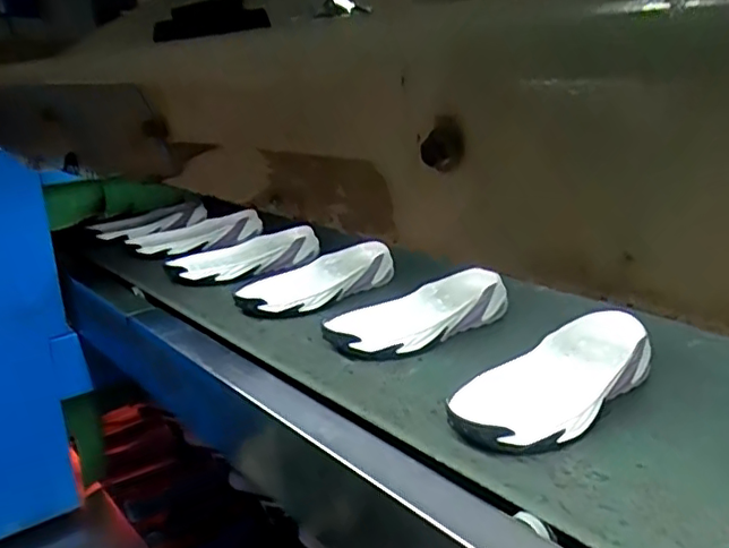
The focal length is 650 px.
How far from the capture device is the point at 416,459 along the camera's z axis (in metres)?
0.443

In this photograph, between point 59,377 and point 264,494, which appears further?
point 264,494

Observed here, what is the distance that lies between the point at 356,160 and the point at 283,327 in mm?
416

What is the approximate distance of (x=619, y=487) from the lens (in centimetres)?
41.2

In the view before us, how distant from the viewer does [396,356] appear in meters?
0.558

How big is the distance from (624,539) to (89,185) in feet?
1.574

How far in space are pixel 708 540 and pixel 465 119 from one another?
320mm

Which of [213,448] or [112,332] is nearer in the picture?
[112,332]

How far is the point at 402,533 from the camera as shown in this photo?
2.378ft

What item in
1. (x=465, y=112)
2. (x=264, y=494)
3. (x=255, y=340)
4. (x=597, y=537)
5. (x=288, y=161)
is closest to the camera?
(x=465, y=112)

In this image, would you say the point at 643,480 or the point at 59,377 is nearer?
the point at 643,480

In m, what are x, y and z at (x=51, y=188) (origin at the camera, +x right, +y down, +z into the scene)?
(-0.253, -0.069, 0.526)

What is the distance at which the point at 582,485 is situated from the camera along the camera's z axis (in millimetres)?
417

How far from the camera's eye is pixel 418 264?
0.622 m

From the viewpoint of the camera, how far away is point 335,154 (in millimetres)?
210

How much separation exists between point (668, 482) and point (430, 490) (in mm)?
153

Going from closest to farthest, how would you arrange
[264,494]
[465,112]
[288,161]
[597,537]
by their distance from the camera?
1. [465,112]
2. [288,161]
3. [597,537]
4. [264,494]

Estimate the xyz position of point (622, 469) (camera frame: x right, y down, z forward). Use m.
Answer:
(0.170, 0.129, 0.428)

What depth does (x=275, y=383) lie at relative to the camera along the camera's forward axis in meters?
0.510

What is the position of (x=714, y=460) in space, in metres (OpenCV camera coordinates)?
(0.234, 0.124, 0.434)

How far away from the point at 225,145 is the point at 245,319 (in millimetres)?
351

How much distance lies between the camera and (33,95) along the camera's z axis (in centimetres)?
28.1

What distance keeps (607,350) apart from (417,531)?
32.1cm
